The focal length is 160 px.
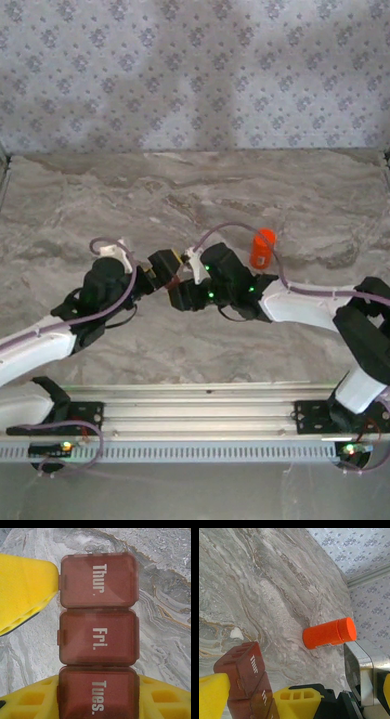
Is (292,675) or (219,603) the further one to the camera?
(292,675)

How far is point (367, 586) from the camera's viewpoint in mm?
789

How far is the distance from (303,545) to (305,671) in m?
0.380

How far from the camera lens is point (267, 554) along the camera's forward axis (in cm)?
33.7

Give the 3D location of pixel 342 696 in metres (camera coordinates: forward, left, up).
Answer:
(0.153, -0.048, -0.074)

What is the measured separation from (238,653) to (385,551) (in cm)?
76.2

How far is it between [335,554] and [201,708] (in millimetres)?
704

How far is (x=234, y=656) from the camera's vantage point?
0.109m

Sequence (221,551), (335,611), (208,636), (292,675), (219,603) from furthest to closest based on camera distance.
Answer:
(335,611)
(292,675)
(221,551)
(219,603)
(208,636)

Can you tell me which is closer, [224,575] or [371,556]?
[224,575]

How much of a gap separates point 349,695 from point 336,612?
432 mm

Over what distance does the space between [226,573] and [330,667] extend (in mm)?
337

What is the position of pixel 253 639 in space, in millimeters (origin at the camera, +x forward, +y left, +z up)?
(255, 66, -26)

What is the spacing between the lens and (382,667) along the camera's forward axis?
0.103 m

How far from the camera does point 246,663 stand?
0.349ft

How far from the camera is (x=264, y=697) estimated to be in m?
0.125

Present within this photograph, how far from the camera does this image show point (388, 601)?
2.309ft

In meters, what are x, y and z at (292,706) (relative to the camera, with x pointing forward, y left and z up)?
(0.149, 0.001, -0.079)

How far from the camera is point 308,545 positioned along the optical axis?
520 millimetres

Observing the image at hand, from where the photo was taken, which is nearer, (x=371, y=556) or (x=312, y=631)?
(x=312, y=631)

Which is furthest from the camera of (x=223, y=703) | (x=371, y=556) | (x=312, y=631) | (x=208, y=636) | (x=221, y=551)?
(x=371, y=556)

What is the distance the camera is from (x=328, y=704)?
5.75 inches
